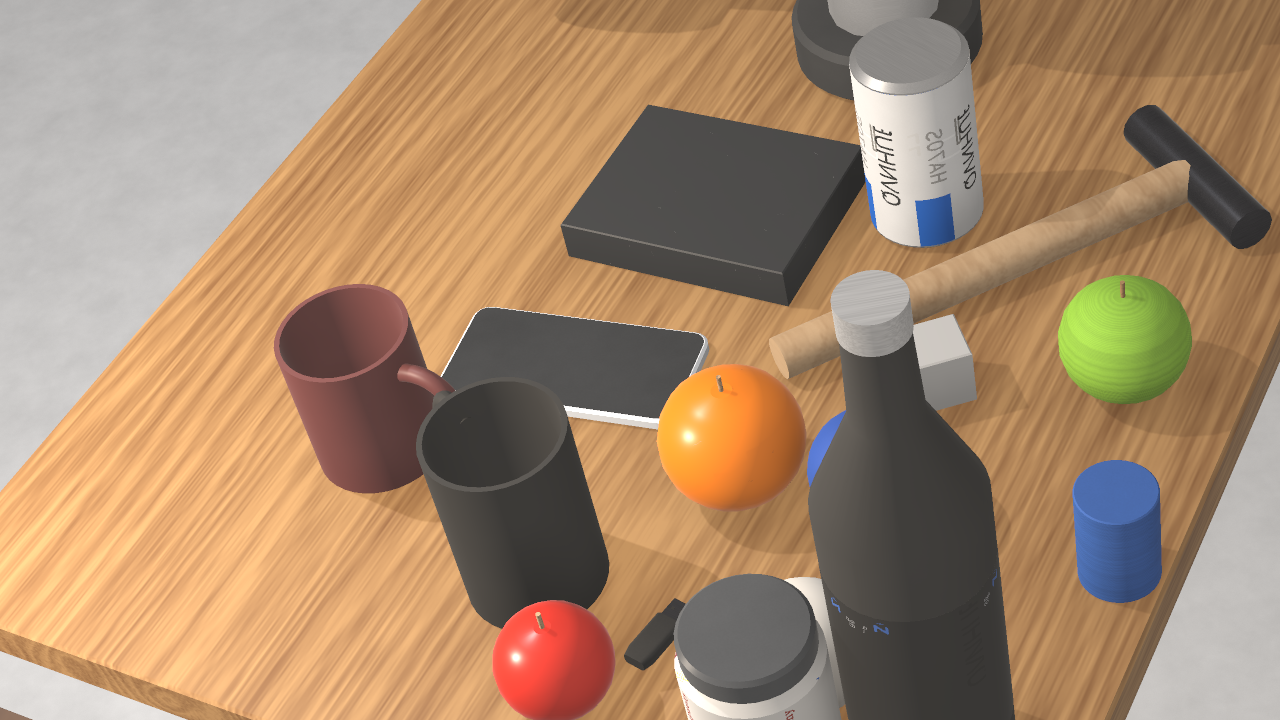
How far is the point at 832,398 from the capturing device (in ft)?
4.073

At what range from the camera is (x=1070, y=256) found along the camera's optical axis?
1.286 metres

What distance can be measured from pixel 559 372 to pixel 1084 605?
13.09 inches

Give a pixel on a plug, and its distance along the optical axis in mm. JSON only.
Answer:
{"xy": [654, 637], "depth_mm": 1137}

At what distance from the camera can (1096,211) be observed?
1.273 m

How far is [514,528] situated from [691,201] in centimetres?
30.3

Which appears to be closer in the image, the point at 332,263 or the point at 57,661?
the point at 57,661

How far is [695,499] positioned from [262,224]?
0.405 meters

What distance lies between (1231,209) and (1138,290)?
0.390 ft

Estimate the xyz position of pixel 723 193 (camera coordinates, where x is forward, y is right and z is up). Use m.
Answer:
(1.335, 0.049, 0.098)

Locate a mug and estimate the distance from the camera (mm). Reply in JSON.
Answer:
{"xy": [365, 403], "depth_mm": 1204}

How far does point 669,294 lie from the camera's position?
1323mm

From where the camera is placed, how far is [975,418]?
1.213 m

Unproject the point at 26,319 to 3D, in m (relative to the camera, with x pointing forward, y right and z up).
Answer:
(2.777, -0.751, 0.050)

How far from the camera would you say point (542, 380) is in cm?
127.9

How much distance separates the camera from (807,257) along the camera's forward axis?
130.5cm

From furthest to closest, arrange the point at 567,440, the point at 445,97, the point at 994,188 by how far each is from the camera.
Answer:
the point at 445,97 → the point at 994,188 → the point at 567,440

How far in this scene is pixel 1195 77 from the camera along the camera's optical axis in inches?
54.11

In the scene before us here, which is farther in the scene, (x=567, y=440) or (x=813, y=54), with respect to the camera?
(x=813, y=54)
